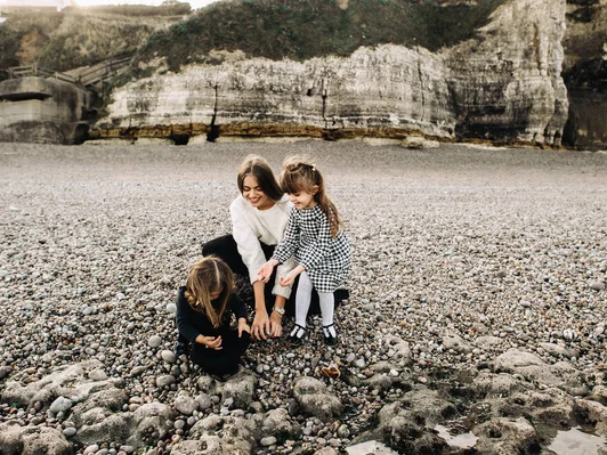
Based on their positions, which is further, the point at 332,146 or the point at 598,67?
the point at 598,67

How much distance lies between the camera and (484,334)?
12.7ft

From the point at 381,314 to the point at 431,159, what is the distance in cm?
1748

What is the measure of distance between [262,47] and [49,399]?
2222 cm

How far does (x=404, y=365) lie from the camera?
3389mm

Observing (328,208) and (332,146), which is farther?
(332,146)

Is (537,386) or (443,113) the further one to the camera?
(443,113)

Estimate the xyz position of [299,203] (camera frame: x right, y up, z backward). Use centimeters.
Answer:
(-3, 20, -349)

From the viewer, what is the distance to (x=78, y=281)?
15.3 feet

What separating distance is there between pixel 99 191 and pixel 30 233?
5.42m

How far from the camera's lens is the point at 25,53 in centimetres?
3230

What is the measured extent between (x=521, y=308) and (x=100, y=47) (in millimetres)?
35071

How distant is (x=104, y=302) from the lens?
4.14 metres

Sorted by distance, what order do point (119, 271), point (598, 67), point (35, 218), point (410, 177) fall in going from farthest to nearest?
point (598, 67), point (410, 177), point (35, 218), point (119, 271)

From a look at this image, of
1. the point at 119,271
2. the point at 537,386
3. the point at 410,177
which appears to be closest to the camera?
the point at 537,386

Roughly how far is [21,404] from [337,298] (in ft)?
8.33

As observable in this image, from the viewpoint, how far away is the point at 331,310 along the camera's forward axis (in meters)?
3.63

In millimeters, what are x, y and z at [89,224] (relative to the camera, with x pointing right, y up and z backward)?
(-3857, 62, -7445)

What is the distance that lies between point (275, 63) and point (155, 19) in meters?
18.9

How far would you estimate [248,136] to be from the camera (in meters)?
21.2

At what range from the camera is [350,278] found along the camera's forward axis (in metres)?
4.96

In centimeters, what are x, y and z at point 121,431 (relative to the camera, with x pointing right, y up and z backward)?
(-117, -131, -265)

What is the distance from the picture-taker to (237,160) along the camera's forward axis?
1866 cm
